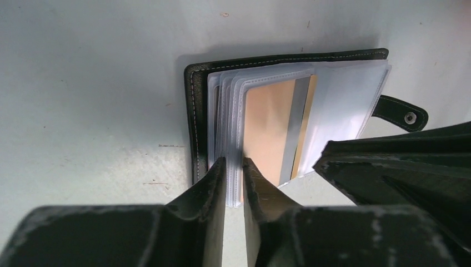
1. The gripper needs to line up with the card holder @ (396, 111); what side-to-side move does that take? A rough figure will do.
Around 13 cm to the right.
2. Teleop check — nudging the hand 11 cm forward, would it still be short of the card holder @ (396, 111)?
No
